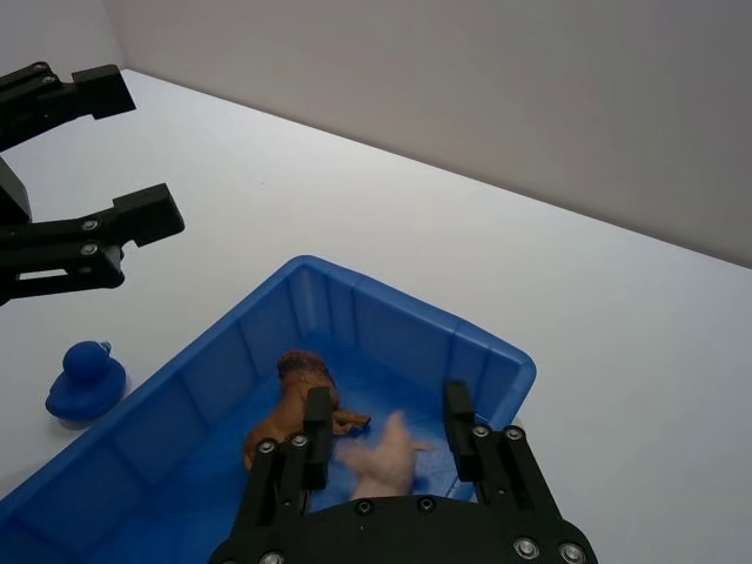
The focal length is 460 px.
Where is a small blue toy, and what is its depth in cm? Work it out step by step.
Position in the image: (86, 378)
Edges: (73, 423), (107, 344)
Size in the image = √((107 - 73)² + (423 - 344)²) = 86 px
Actual size ≈ 5.6 cm
Distance = focal length · actual size / size in the image = 460 · 5.6 / 86 = 30.0 cm
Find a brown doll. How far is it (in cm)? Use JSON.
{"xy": [295, 405], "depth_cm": 28.3}
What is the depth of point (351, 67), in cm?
54.0
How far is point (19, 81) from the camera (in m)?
0.183
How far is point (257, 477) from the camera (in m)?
0.134
